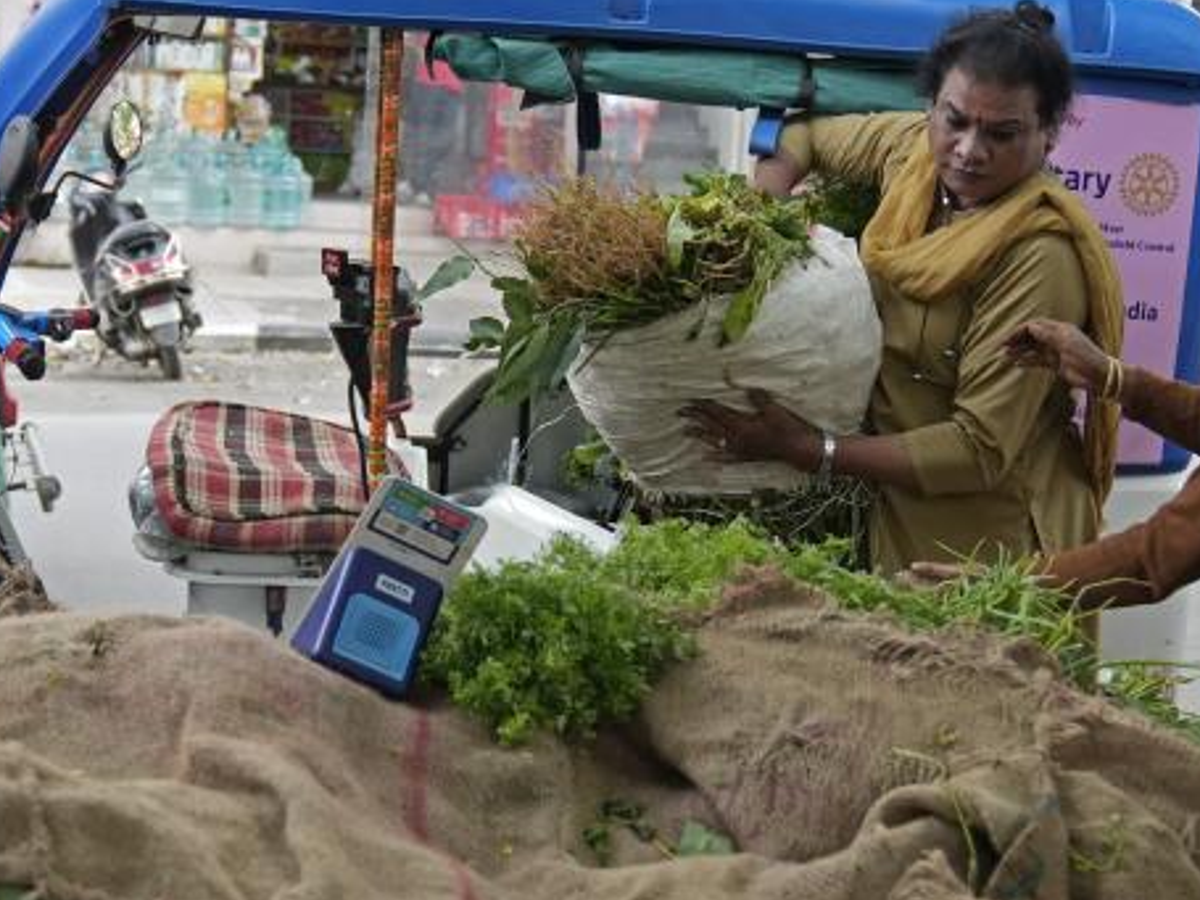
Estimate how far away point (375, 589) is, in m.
2.953
